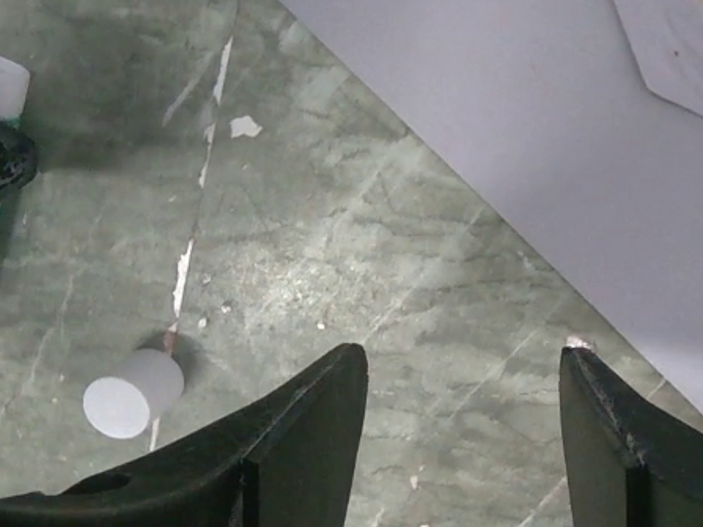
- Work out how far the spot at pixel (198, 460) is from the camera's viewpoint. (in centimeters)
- 8.9cm
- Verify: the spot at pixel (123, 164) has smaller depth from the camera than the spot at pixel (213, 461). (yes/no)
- no
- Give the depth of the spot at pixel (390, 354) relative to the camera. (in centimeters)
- 20.7cm
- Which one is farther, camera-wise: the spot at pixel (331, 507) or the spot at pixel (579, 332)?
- the spot at pixel (579, 332)
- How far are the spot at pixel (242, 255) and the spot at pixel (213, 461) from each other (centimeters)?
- 12.5cm
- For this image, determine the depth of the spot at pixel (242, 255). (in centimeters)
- 20.9cm
